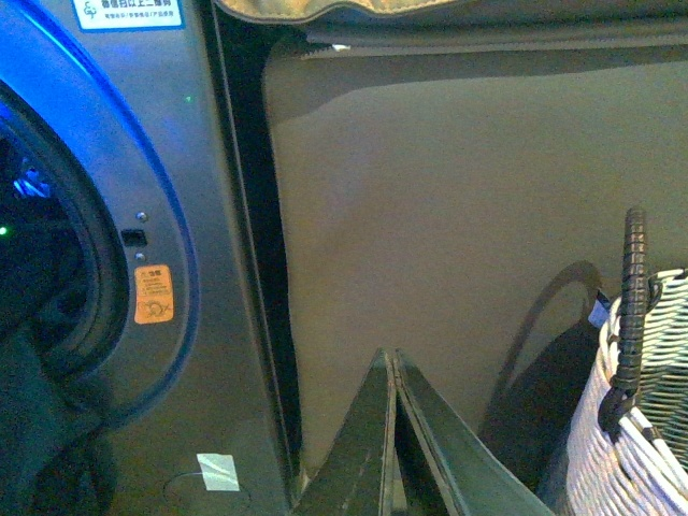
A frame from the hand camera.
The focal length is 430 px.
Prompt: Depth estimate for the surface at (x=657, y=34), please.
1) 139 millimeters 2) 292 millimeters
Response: 2) 292 millimeters

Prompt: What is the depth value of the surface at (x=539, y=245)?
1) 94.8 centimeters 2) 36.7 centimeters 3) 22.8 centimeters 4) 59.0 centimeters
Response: 2) 36.7 centimeters

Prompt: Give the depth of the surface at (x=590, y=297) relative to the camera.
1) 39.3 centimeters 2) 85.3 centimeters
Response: 1) 39.3 centimeters

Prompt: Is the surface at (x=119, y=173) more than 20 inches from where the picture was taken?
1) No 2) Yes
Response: 1) No

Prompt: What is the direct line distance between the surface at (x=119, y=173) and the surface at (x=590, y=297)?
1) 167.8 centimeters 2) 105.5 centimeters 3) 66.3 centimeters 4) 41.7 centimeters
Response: 4) 41.7 centimeters

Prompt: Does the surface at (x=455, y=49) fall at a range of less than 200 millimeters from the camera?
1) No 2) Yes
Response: 1) No

